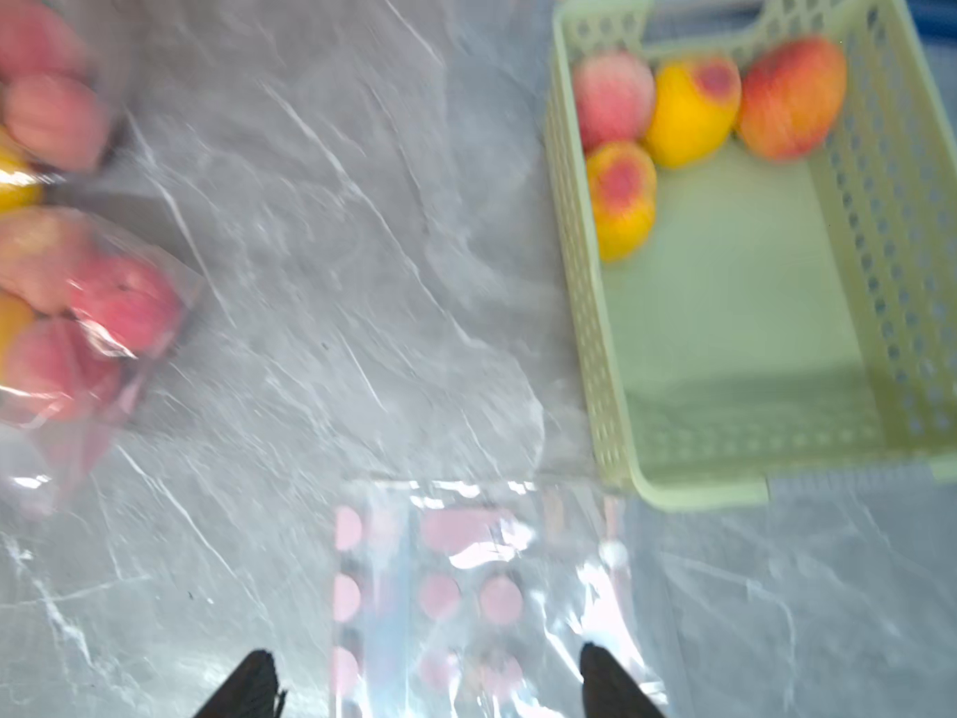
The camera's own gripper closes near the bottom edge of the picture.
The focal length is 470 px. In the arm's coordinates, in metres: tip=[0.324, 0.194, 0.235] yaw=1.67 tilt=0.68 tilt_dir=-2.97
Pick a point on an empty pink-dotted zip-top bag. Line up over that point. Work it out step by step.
Empty pink-dotted zip-top bag: pixel (469, 592)
Where the gripper would land: (449, 567)
Error right in the picture ≈ 0.013 m
Error up in the picture ≈ -0.014 m
Picture right, in the arm's axes = (cos(yaw), sin(yaw)) = (cos(1.67), sin(1.67)) = (-0.099, 0.995)
Picture up, in the arm's axes = (-sin(yaw), cos(yaw)) = (-0.995, -0.099)
Move = error right × picture right + error up × picture up = 0.013 × (-0.099, 0.995) + (-0.014) × (-0.995, -0.099) = (0.013, 0.014) m
Goal = tip + move = (0.324, 0.194) + (0.013, 0.014) = (0.337, 0.208) m
Length of the move = √(0.013² + 0.014²) = 0.019 m
Already lined up (within 0.02 m)? 0.019 < 0.02, so yes
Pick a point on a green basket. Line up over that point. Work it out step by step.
Green basket: pixel (858, 433)
Where the gripper would land: (449, 567)
Error right in the picture ≈ 0.273 m
Error up in the picture ≈ 0.082 m
Picture right, in the arm's axes = (cos(yaw), sin(yaw)) = (cos(1.67), sin(1.67)) = (-0.099, 0.995)
Picture up, in the arm's axes = (-sin(yaw), cos(yaw)) = (-0.995, -0.099)
Move = error right × picture right + error up × picture up = 0.273 × (-0.099, 0.995) + 0.082 × (-0.995, -0.099) = (-0.109, 0.264) m
Goal = tip + move = (0.324, 0.194) + (-0.109, 0.264) = (0.215, 0.458) m
Length of the move = √((-0.109)² + 0.264²) = 0.286 m
Already lined up (within 0.02 m)? 0.286 ≥ 0.02, so no
